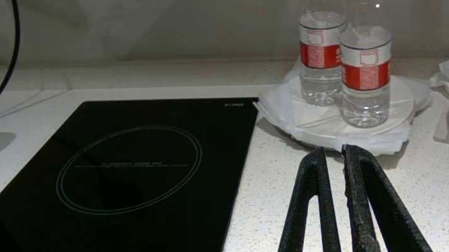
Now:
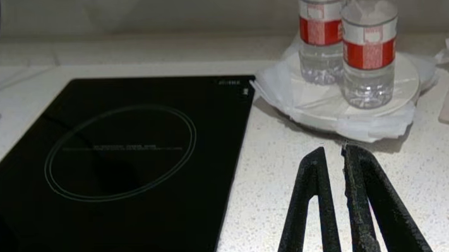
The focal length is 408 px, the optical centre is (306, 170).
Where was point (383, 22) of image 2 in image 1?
[378, 45]
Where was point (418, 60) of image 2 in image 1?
[413, 82]
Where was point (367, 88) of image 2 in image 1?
[364, 108]
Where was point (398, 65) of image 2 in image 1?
[394, 87]
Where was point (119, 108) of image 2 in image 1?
[128, 128]
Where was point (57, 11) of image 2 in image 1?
[72, 38]
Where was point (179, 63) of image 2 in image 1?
[185, 87]
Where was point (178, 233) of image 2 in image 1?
[183, 244]
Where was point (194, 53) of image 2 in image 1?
[200, 78]
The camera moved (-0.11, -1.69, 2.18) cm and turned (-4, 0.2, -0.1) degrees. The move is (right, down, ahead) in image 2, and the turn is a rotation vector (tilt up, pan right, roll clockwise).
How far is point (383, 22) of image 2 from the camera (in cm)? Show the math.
Same point in image 1: (378, 45)
Lens distortion: small
With the camera's turn undone = (378, 45) rotated by (4, -0.2, 0.1) degrees = (379, 13)
Disparity in y = 13 - 22 = -9 px, too small to triangulate
Depth ≈ 44.3 cm
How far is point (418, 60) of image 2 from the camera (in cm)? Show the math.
Same point in image 1: (413, 82)
Lens distortion: small
With the camera's turn undone = (413, 82) rotated by (4, -0.2, 0.1) degrees = (414, 52)
Disparity in y = 52 - 60 = -8 px, too small to triangulate
Depth ≈ 59.2 cm
